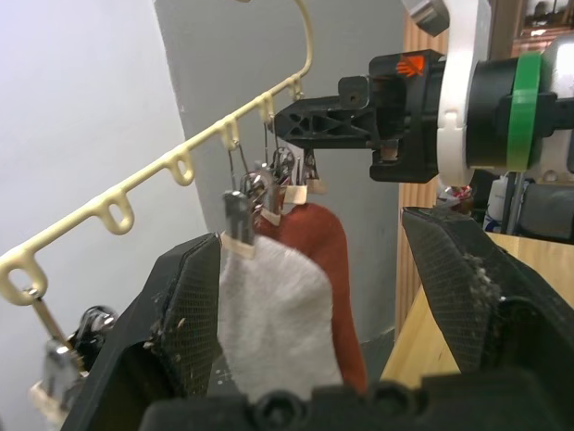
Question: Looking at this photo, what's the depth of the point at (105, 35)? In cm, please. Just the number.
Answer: 69.1

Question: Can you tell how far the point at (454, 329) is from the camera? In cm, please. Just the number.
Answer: 7.8

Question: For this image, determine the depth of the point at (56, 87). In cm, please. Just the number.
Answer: 63.9

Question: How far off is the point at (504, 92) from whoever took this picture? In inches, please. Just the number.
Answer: 5.7

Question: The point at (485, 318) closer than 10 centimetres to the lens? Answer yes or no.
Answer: Yes

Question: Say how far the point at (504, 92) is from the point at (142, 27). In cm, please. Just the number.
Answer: 78.8

